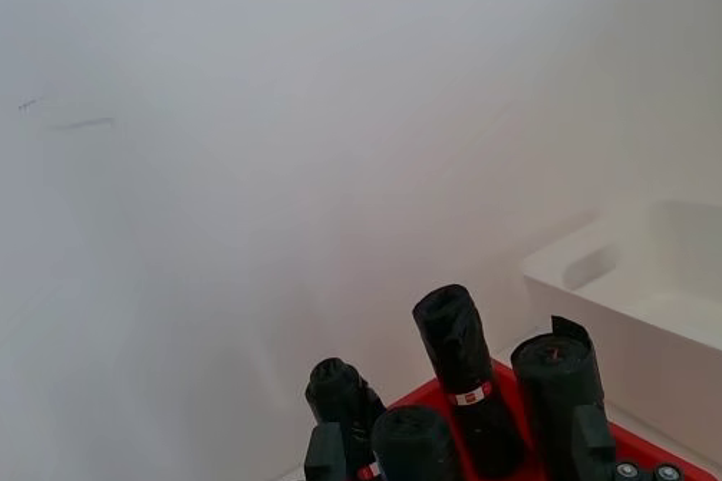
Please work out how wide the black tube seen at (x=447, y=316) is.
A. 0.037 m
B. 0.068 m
A.
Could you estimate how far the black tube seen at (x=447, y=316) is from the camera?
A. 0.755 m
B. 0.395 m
B.
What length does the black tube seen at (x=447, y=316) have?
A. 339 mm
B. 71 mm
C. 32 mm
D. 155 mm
D.
